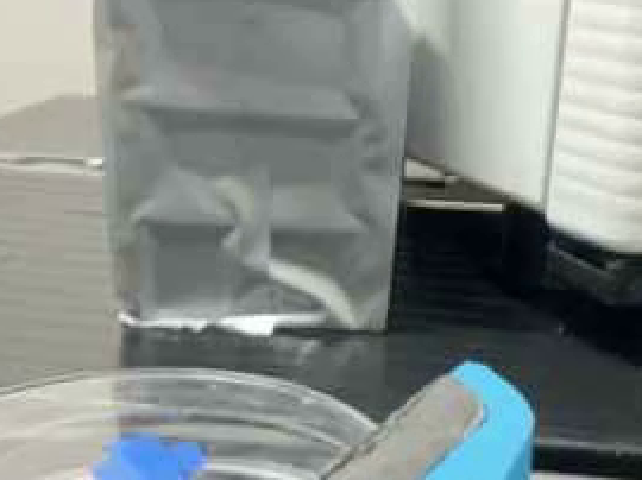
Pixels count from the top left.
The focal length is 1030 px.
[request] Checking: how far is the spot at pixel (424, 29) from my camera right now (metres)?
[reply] 0.396 metres
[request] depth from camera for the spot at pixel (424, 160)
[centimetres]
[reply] 40.6 centimetres
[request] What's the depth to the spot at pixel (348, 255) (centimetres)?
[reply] 33.7 centimetres
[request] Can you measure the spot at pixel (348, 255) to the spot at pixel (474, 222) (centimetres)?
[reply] 15.4 centimetres
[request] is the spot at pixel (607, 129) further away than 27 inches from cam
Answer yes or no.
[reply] no
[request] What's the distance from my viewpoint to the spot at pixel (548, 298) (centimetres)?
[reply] 37.6 centimetres
